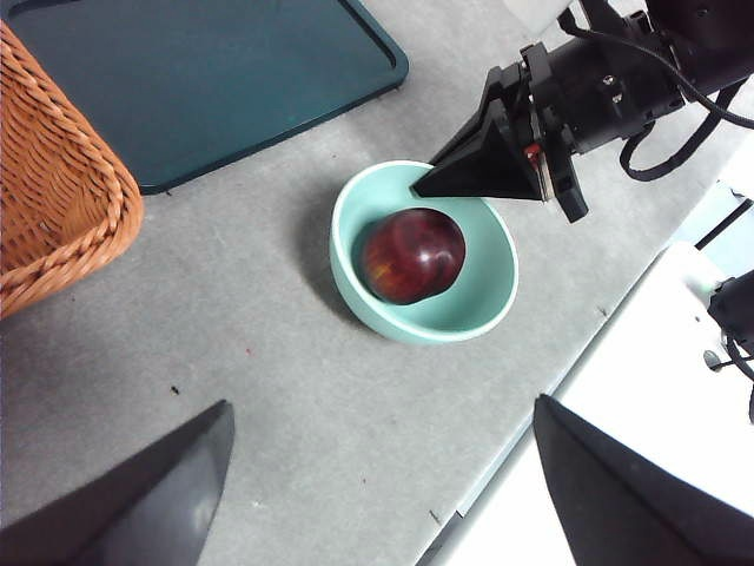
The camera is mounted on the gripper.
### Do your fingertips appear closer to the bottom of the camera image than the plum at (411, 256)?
Yes.

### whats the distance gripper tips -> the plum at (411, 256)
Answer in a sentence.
The distance separating the plum at (411, 256) from the fingertips is 7.7 inches.

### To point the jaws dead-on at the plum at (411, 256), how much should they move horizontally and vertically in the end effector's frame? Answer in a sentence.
In the end effector's frame, pointing the fingers straight at the plum at (411, 256) calls for a shift of 0.5 inches right and 0.9 inches down.

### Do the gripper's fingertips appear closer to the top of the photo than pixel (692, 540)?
Yes.

